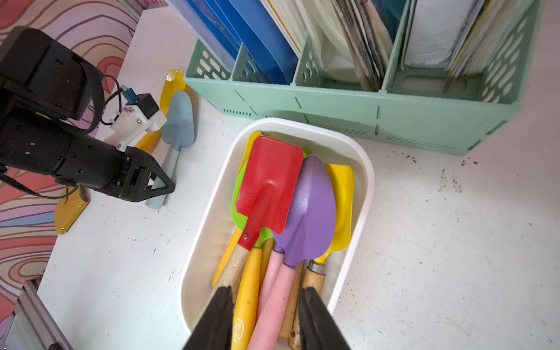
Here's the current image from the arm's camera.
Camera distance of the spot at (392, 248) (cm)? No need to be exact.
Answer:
23 cm
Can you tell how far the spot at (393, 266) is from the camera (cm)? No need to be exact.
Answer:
23 cm
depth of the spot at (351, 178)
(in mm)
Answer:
214 mm
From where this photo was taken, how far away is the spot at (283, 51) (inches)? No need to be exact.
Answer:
10 in
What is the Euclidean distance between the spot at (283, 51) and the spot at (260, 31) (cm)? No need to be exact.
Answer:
4 cm
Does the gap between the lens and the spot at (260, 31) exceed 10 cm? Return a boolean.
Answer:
True
